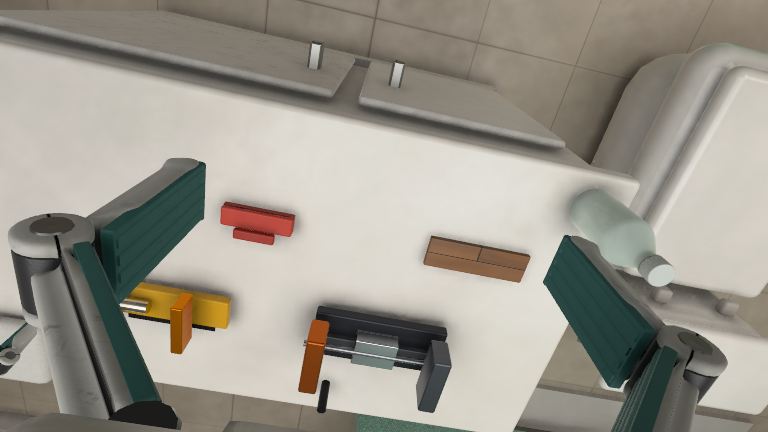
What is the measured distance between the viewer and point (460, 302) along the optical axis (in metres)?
0.70

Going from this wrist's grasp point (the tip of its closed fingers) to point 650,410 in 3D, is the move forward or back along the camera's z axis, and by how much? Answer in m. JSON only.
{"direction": "back", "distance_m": 0.080}

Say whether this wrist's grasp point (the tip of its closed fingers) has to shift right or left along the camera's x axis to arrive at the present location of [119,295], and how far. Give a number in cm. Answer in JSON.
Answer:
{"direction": "left", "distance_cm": 7.4}

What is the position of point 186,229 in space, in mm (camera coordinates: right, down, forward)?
(-72, 5, 153)

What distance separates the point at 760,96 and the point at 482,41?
0.65 metres

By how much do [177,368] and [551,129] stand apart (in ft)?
3.90

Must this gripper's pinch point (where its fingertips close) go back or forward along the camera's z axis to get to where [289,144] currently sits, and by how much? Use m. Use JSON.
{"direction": "forward", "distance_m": 0.414}

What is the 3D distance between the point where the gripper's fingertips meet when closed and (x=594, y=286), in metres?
0.08

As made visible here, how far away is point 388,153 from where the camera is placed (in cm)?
59.1

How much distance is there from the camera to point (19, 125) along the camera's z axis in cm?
57.7

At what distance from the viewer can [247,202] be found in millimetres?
625

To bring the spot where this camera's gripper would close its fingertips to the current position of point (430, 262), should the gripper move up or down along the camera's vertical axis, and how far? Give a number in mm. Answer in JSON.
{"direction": "down", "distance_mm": 69}

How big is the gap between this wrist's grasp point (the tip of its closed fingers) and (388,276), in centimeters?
51.7

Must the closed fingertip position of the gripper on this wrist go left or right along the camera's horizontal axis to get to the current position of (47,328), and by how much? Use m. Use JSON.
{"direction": "left", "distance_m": 0.069}

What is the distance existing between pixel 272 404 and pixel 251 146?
1.60 metres

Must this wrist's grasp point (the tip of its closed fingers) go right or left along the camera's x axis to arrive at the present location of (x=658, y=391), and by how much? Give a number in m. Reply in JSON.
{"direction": "right", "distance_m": 0.064}

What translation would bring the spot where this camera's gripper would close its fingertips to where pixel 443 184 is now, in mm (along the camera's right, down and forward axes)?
(86, -49, 439)

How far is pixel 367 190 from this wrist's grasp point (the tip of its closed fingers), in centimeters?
44.6

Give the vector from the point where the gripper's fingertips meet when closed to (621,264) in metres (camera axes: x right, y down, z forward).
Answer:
(0.293, 0.056, 0.348)

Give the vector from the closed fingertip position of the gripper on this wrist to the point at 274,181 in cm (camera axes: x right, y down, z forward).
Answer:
(-15.9, -5.4, 43.8)
